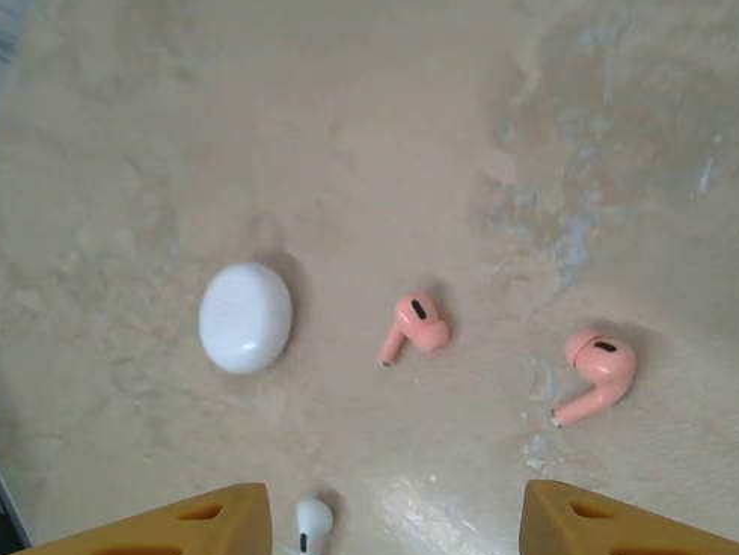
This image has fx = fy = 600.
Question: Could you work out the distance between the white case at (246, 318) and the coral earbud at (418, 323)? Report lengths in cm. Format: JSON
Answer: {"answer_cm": 8.3}

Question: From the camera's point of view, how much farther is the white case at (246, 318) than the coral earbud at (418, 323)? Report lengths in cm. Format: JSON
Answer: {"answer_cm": 4.6}

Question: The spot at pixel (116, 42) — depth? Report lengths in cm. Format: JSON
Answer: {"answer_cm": 41.6}

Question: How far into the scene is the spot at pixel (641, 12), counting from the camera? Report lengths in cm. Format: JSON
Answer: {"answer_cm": 19.1}

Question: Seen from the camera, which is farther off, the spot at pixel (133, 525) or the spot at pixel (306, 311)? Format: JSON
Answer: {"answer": "spot at pixel (306, 311)"}

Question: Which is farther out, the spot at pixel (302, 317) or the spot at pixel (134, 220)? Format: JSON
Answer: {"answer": "spot at pixel (134, 220)"}

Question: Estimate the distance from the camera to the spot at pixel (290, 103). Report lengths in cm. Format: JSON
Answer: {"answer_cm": 29.2}

